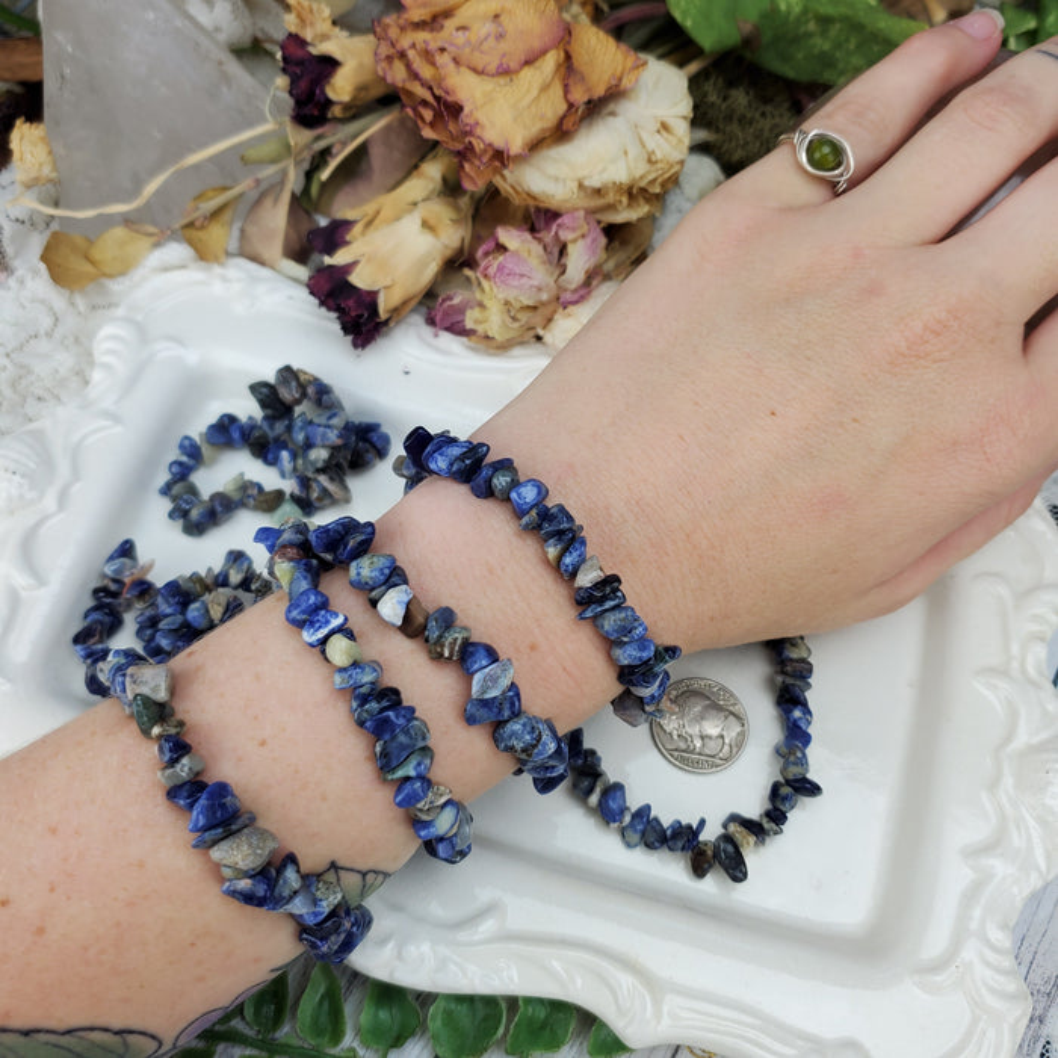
The distance separating the dried rose at (612, 153) and the blue and white stone bracelet at (366, 679) is roughly 5 inches.
The camera sees the coin with buffalo design at (700, 726) at a depth of 12 inches.
In this image, the depth of point (1025, 11) is roughly 13 inches.
From the lens, the silver ring is about 12 inches away.
Measured from the camera, the blue and white stone bracelet at (366, 679) is 10 inches away.
Along the camera's viewing axis, the dried rose at (612, 153) is 12 inches out.
The depth of point (1043, 64) is 12 inches.
The camera is separated from point (535, 260) by 12 inches.
